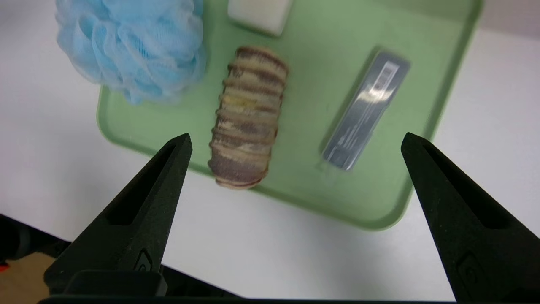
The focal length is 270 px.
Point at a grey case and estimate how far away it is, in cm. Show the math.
Position in the image: (367, 109)
Opposite edges: (335, 166), (396, 54)
Size in pixels = √((396 - 335)² + (166 - 54)²) = 128 px
Physical size ≈ 12.6 cm
Distance = focal length · physical size / size in pixels = 270 · 12.6 / 128 = 26.6 cm
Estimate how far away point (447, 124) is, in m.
0.278
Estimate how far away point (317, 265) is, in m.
0.323
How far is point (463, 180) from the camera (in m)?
0.085
